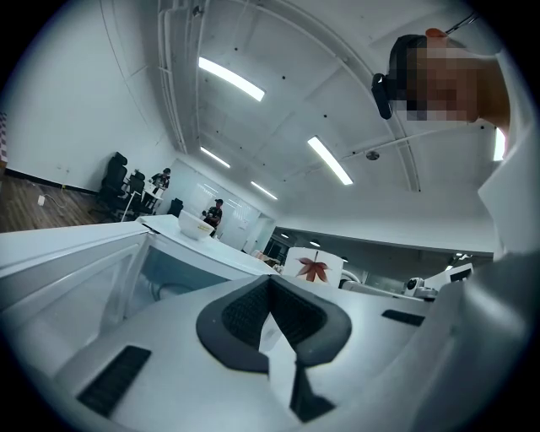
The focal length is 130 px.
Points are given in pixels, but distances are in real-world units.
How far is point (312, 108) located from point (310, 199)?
10.510 ft

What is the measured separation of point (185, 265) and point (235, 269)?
0.259 metres

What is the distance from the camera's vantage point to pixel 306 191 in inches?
200.05

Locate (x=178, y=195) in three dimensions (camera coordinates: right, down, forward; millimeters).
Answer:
(-3586, -718, 4400)

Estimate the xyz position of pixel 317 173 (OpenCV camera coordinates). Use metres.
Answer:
(1.530, -1.271, 3.790)

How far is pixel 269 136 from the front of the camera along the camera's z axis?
332.3 cm

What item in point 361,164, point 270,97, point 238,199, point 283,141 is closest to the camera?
point 270,97

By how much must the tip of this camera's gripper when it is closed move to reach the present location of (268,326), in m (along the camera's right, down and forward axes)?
(-0.009, 0.256, 0.173)

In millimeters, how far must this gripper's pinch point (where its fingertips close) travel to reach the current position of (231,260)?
246

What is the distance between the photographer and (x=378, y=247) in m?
4.896

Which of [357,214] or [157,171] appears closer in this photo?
[357,214]

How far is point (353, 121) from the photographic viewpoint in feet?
5.950

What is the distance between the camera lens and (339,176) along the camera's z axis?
2.189 m

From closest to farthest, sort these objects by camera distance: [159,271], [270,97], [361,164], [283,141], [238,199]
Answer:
[159,271]
[270,97]
[361,164]
[283,141]
[238,199]

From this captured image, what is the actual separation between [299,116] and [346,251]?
695.8 centimetres

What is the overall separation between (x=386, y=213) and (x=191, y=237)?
3520mm

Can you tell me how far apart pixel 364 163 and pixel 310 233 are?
2.536m

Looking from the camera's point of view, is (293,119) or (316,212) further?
(316,212)

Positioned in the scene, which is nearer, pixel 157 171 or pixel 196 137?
pixel 157 171

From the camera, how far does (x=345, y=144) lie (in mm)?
2385

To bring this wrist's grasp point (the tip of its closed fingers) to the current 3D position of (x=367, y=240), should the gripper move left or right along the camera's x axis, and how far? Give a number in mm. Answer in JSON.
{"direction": "right", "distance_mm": 2212}

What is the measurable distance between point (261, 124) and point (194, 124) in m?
2.614

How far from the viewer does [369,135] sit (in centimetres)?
187.0

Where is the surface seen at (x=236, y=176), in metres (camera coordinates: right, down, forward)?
(-1.457, -1.647, 5.490)

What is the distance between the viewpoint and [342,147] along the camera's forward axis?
2.473m

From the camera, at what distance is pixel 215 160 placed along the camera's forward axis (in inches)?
201.78

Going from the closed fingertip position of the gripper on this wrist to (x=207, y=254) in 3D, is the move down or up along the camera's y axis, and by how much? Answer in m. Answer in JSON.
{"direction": "down", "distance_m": 0.036}
